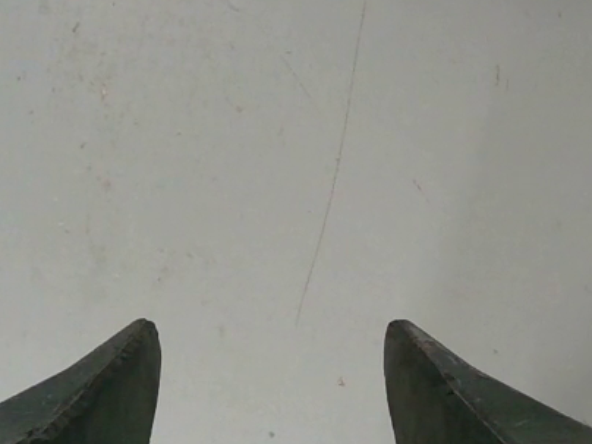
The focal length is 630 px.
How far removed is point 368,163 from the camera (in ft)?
1.022

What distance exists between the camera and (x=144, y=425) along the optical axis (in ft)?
0.432

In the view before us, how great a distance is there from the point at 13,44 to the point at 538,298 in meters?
0.301

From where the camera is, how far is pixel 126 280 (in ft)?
1.079

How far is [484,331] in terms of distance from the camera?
0.301 meters

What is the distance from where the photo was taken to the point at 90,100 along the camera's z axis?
0.334 metres

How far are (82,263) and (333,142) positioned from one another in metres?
0.147

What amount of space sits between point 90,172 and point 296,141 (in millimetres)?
112

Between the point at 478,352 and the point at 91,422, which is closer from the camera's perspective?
the point at 91,422

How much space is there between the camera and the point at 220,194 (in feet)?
1.057

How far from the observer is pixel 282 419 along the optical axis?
31.5 cm

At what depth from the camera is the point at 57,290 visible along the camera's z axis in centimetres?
33.5

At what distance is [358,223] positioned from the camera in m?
0.312

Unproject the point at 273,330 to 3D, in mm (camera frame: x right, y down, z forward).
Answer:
(-12, 55, 316)

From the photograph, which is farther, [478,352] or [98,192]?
[98,192]

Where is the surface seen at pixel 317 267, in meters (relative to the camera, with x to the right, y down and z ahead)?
(0.010, 0.023, 0.314)

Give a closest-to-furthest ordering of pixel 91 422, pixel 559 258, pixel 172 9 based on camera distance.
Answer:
pixel 91 422
pixel 559 258
pixel 172 9

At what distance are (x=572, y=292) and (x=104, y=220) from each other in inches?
9.25

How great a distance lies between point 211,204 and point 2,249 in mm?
122

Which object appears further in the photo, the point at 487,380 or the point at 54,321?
the point at 54,321

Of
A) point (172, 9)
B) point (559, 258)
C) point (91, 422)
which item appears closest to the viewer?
point (91, 422)

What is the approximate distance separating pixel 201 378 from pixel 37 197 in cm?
13.3

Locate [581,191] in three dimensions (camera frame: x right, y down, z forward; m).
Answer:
(0.131, -0.014, 0.296)
